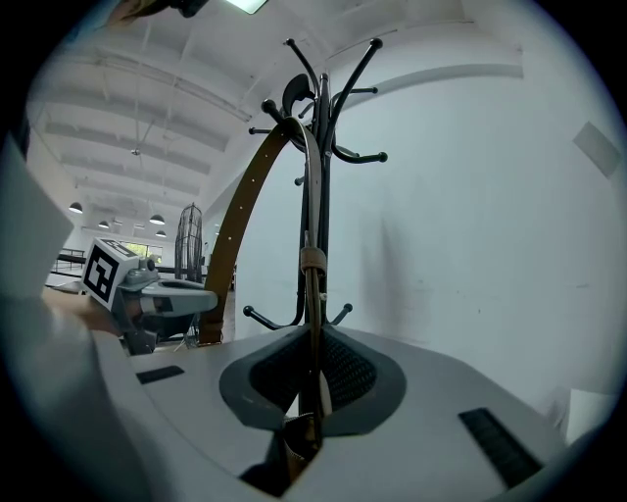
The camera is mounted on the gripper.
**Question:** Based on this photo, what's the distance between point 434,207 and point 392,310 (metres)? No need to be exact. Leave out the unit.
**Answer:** 0.38

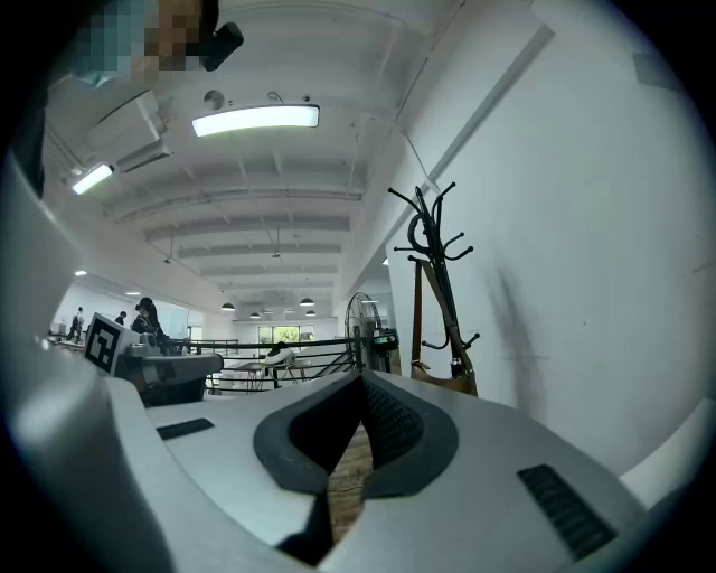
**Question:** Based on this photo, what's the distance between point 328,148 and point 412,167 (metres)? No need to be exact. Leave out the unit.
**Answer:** 1.52

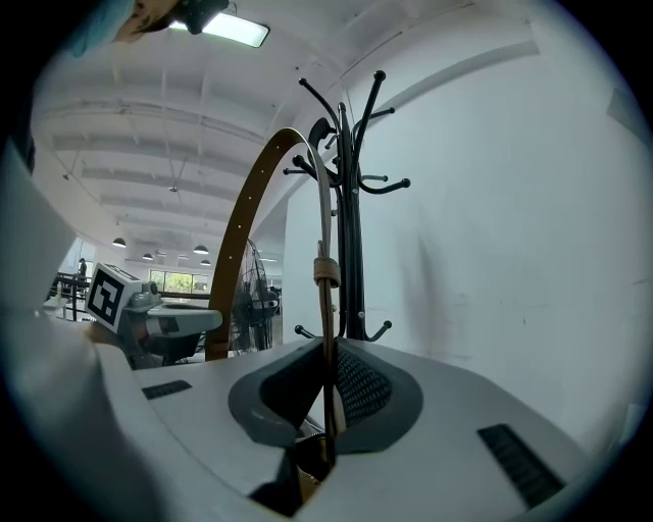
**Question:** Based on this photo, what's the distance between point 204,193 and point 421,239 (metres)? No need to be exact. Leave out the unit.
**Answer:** 4.71

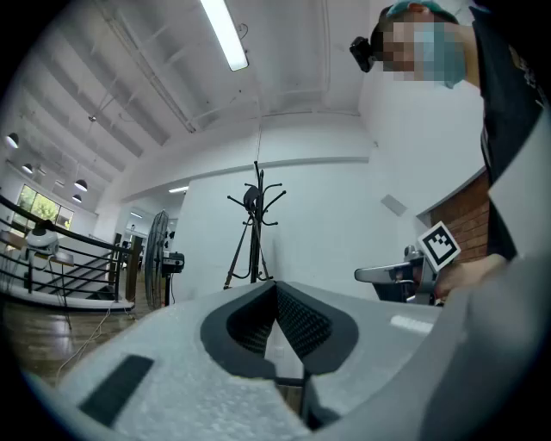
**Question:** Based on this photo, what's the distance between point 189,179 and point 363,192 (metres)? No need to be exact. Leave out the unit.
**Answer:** 2.18

